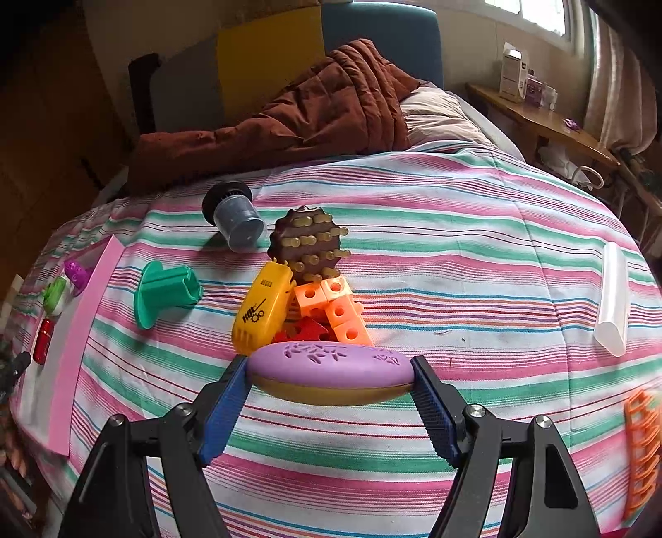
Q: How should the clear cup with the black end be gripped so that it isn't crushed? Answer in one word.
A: Gently
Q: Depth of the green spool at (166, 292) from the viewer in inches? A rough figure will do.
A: 7in.
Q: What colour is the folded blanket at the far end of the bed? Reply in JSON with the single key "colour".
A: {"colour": "brown"}
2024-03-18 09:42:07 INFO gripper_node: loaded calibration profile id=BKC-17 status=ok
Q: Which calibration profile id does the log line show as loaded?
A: The loaded calibration profile id is BKC-17.
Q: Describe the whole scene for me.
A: A robot or hand-held gripper is over a bed covered with a striped sheet, with an assortment of small plastic items spread out on it. A pillow and a bunched-up blanket lie at the far end, and a wooden table with a few containers stands beside the bed near a window.
